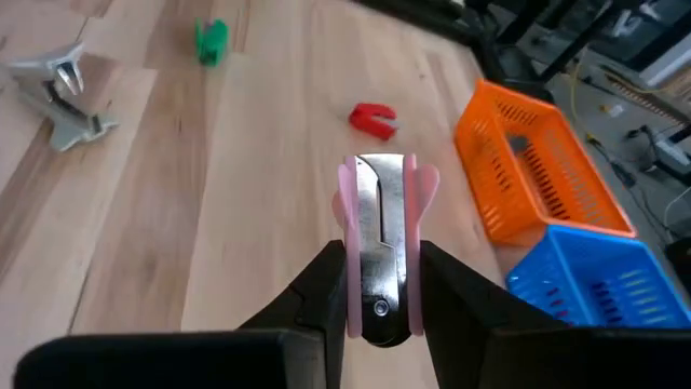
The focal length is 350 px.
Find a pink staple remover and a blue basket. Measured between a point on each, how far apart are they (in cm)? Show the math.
Pink staple remover: at (387, 188), depth ≈ 10.3 cm
Blue basket: at (588, 276), depth ≈ 29.5 cm
Difference across the image ≈ 20.4 cm
Depth difference = 29.5 − 10.3 = 19.2 cm
Distance = √(difference across the image² + depth difference²) = √(20.4² + 19.2²) = 28.0 cm
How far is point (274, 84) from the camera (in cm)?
29.0
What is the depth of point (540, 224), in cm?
24.2
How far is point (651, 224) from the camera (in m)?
2.370
